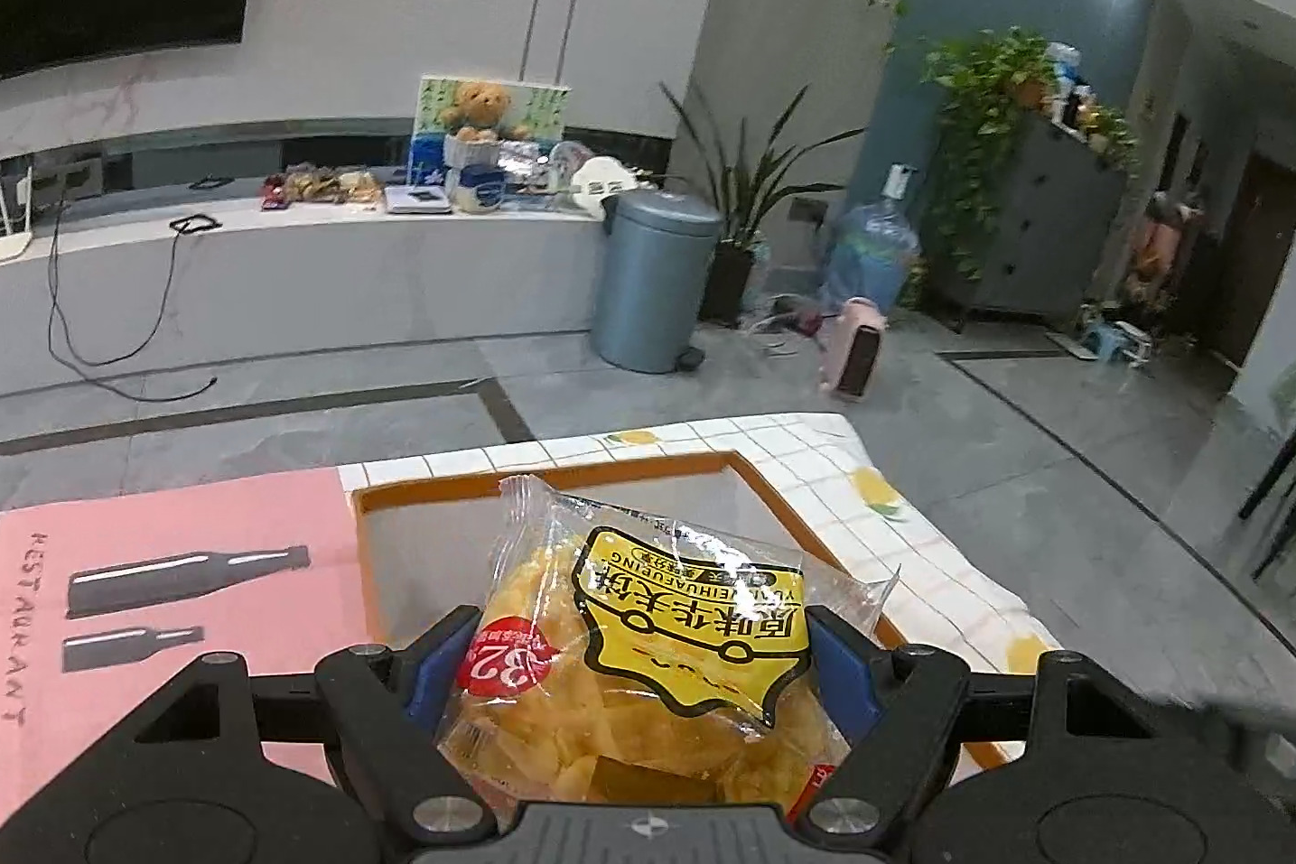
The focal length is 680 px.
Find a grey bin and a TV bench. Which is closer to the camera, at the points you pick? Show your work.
Grey bin: pixel (654, 281), depth ≈ 144.8 cm
TV bench: pixel (285, 263), depth ≈ 119.2 cm
Comparison: 119.2 < 144.8
Closer: TV bench
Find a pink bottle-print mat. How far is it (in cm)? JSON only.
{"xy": [150, 579], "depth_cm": 32.3}
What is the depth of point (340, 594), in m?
0.359
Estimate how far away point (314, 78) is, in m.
1.196
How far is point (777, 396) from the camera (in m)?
1.629
